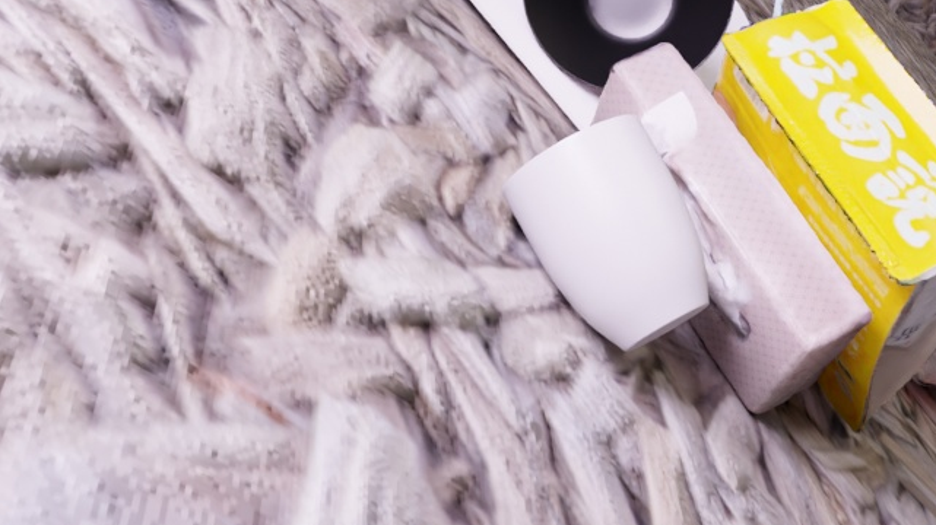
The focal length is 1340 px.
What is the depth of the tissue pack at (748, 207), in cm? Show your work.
Endpoints: (608, 79), (818, 374)
True span ≈ 18.5 cm
Span in the image = √((818 − 608)² + (374 − 79)²) = 362 px
Distance from the camera = focal length × true span / span in the image = 1340 × 18.5 / 362 = 68.5 cm
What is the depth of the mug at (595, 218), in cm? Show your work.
Endpoints: (560, 141), (671, 330)
True span ≈ 10.1 cm
Span in the image = √((671 − 560)² + (330 − 141)²) = 219 px
Distance from the camera = focal length × true span / span in the image = 1340 × 10.1 / 219 = 61.8 cm
